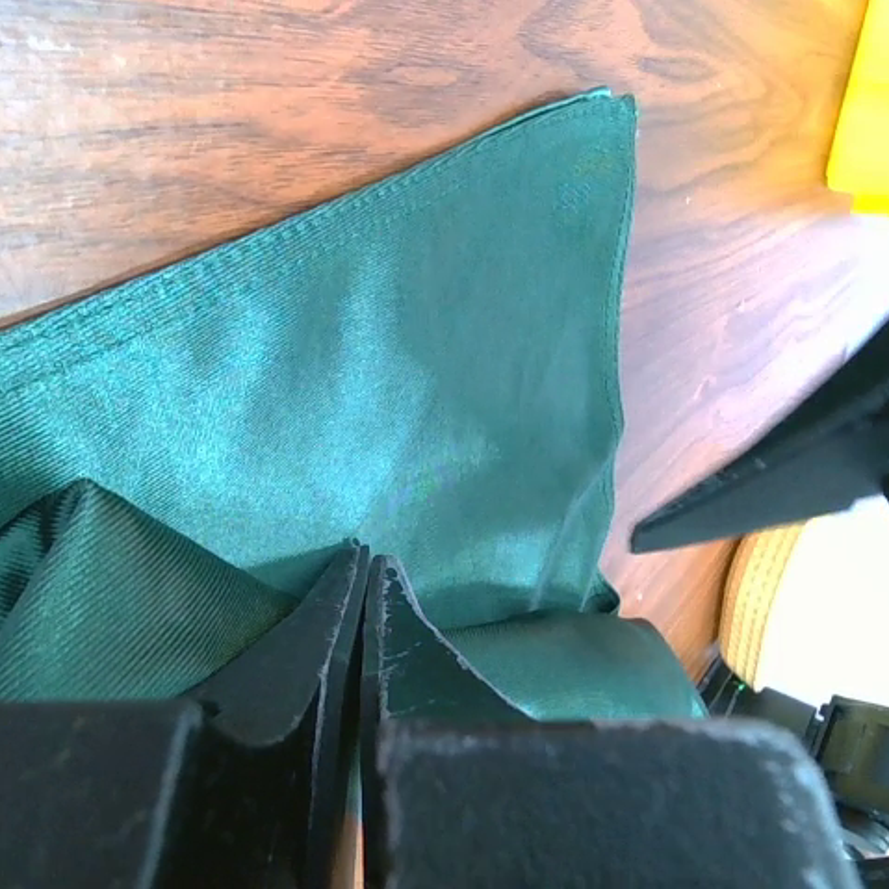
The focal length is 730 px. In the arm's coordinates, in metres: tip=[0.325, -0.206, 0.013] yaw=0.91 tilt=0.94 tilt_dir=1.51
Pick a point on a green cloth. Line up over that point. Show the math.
Green cloth: pixel (36, 503)
Going straight down, the gripper lands at: (352, 561)
Offset right in the image ~ -0.060 m
Offset up in the image ~ 0.035 m
Image right, in the arm's axes = (cos(yaw), sin(yaw)) = (cos(0.91), sin(0.91)) = (0.614, 0.790)
Image up, in the arm's axes = (-sin(yaw), cos(yaw)) = (-0.790, 0.614)
Move = offset right * image right + offset up * image up = -0.060 * (0.614, 0.790) + 0.035 * (-0.790, 0.614) = (-0.064, -0.026) m
New position = tip + move = (0.325, -0.206) + (-0.064, -0.026) = (0.261, -0.232) m
Length of the move = sqrt((-0.064)**2 + (-0.026)**2) = 0.069 m
Lined up already (within 0.02 m)? 0.069 >= 0.02, so no
